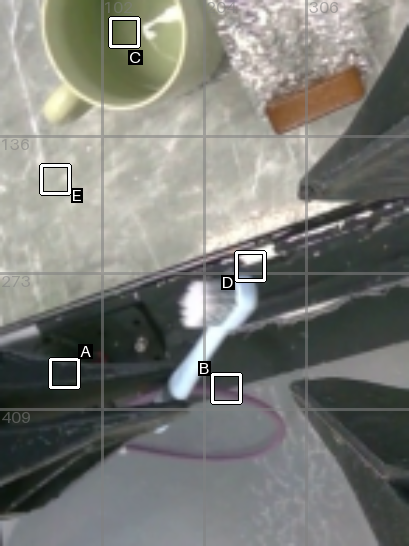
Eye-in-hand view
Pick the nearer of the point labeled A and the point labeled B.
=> The point labeled A
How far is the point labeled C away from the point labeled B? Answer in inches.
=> Around 12.4 in
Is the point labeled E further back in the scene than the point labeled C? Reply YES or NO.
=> YES
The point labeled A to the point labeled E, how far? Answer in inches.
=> Around 12.4 in
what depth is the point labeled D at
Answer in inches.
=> Around 19.7 in
